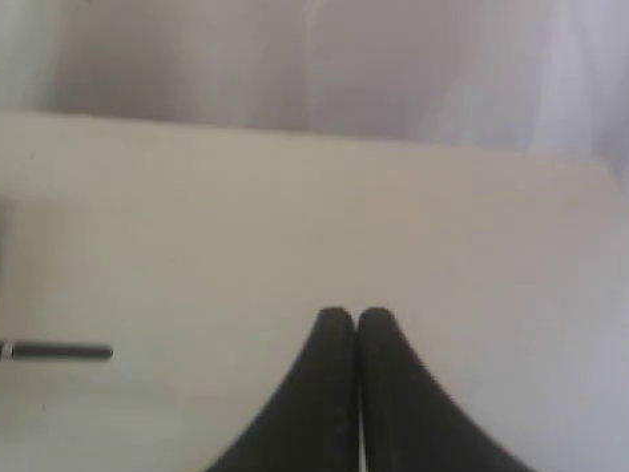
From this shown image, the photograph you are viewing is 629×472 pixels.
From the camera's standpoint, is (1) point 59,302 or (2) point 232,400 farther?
(1) point 59,302

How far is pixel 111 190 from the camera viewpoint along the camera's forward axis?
559 millimetres

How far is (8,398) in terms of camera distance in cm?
40.2

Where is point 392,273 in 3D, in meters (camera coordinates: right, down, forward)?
(0.060, 0.028, 0.497)

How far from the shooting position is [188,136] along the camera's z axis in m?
0.629

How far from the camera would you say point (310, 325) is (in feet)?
1.492

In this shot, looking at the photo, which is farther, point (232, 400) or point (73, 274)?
point (73, 274)

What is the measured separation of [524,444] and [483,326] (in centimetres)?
9.0

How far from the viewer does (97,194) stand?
1.821 ft

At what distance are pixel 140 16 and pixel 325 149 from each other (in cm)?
23.0

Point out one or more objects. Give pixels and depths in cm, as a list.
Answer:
- brush handle [27,350]: 40.9 cm

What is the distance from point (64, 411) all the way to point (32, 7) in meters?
0.445

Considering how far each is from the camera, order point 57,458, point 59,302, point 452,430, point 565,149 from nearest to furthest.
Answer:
point 452,430, point 57,458, point 59,302, point 565,149

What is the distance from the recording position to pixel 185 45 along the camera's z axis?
667 mm

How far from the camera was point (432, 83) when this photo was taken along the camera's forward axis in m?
0.668

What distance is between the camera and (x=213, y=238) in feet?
1.699

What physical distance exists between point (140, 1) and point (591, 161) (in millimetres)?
469

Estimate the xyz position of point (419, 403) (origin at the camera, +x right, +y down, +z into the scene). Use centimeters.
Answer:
(1.3, 2.1, 8.5)
